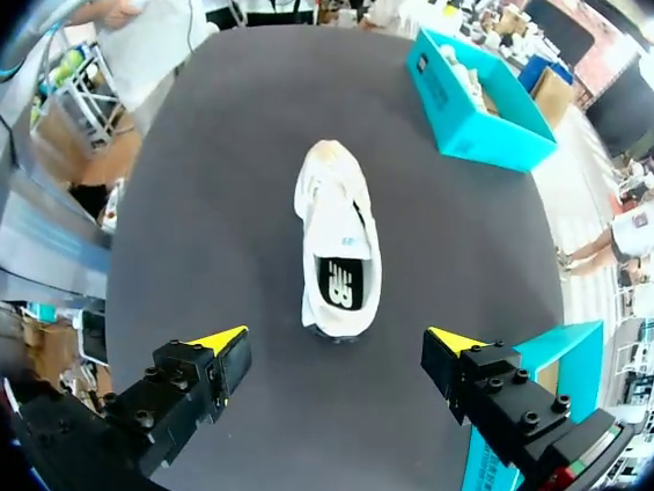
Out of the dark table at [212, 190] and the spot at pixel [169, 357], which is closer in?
The spot at pixel [169, 357].
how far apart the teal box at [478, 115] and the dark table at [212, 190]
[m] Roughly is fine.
Approximately 0.47 m.
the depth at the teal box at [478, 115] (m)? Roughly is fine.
Approximately 0.31 m.
